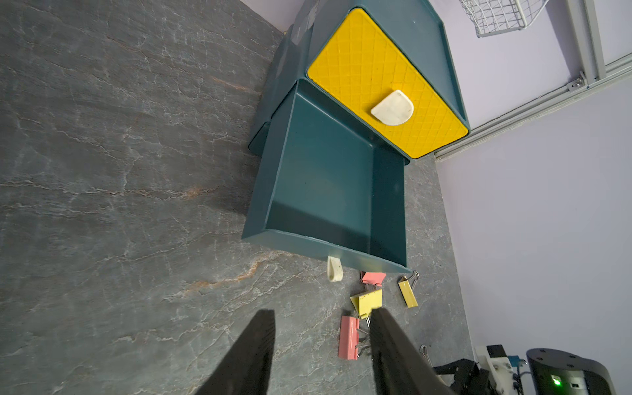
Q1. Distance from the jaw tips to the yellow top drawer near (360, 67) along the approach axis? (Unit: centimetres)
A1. Looks like 16.4 centimetres.

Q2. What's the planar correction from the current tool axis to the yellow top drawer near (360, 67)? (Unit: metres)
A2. In the gripper's frame, pointing the fingers straight at the yellow top drawer near (360, 67) calls for a shift of 0.038 metres to the right and 0.093 metres up.

